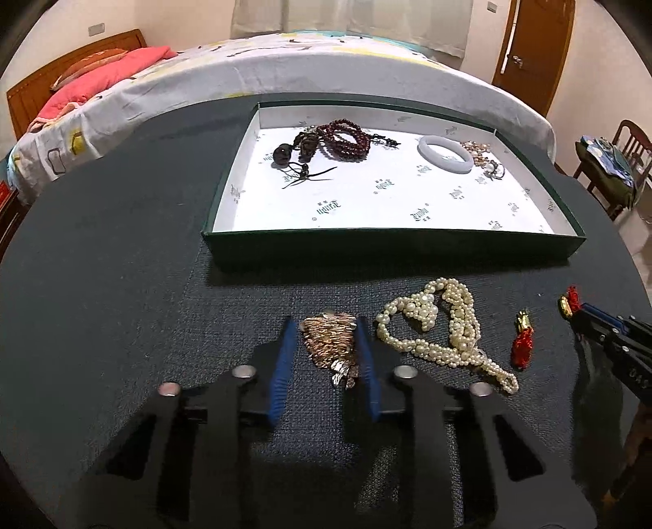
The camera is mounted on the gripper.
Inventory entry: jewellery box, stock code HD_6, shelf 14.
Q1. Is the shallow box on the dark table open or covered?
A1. Open

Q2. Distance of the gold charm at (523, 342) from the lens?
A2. 4.6 inches

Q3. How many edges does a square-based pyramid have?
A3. Eight edges

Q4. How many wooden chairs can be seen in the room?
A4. One wooden chair can be seen.

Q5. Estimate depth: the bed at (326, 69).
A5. 15.5 inches

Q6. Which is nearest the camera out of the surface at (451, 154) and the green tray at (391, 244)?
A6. the green tray at (391, 244)

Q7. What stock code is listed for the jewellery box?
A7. The stock code listed is HD_6.

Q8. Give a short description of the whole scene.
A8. A gripper reaches over a dark table towards a small bundle of copper-coloured chain, with a string of pearly beads and red-and-gold ornaments nearby. A shallow box holding more jewellery sits further back. Behind the table are a bed, a wooden chair and a brown door.

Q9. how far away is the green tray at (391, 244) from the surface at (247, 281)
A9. 3.4 inches

